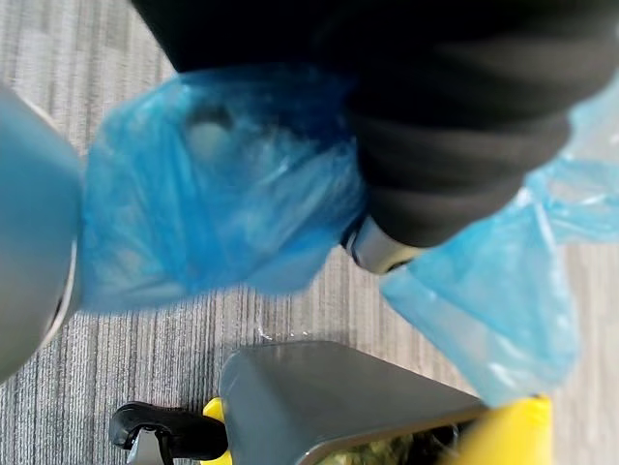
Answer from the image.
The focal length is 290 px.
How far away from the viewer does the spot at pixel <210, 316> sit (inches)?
It's roughly 21.9 in from the lens.
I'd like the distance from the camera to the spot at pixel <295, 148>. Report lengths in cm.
About 7.4 cm.
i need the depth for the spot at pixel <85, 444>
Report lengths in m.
0.473 m, roughly.
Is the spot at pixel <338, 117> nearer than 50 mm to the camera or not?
No.
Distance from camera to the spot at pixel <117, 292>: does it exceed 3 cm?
Yes.
